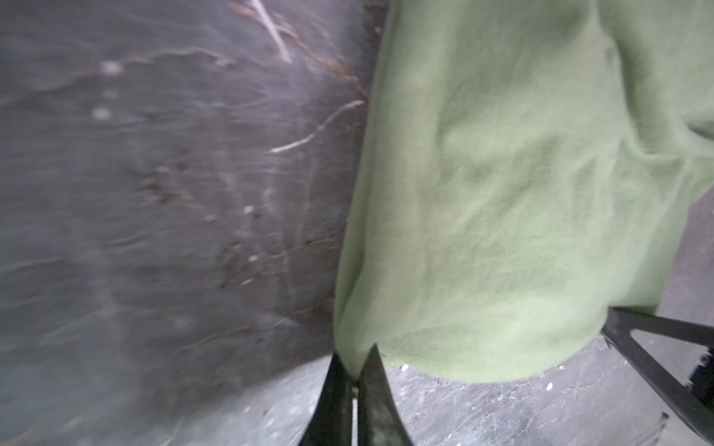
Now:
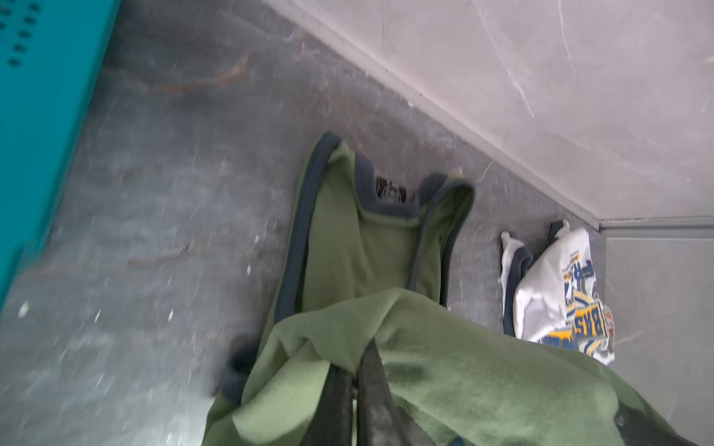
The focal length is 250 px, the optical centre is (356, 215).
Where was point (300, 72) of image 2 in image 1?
out of view
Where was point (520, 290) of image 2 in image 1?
out of view
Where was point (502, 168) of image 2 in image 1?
out of view
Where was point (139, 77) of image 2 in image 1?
out of view
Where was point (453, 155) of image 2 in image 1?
out of view
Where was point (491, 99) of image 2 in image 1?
out of view
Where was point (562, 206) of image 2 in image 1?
out of view
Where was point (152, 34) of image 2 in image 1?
out of view
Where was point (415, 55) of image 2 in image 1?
out of view
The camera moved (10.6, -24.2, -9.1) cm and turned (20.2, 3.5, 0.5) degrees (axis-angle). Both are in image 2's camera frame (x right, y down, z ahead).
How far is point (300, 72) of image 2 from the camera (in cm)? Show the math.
Same point in image 1: out of view, so can't triangulate
Estimated depth ≈ 24.2 cm
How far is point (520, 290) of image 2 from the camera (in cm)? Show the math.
Same point in image 1: out of view, so can't triangulate
Estimated depth ≈ 33.8 cm
